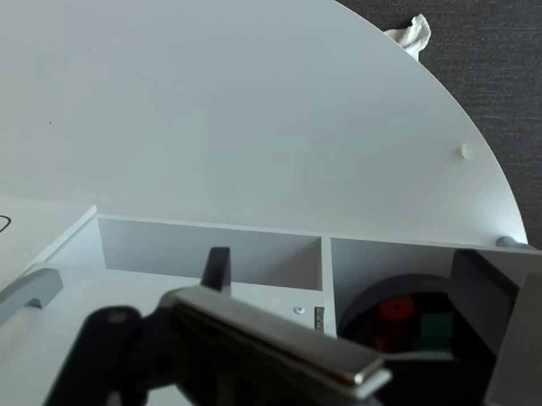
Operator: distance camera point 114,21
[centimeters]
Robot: 42.0 cm.
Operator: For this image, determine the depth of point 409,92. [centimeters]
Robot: 41.6 cm.
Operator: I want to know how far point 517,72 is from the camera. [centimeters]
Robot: 104.9 cm.
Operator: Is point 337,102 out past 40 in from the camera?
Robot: No.
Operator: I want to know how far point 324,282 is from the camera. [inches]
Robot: 13.1 in.
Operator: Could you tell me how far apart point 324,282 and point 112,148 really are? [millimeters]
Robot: 298 mm.
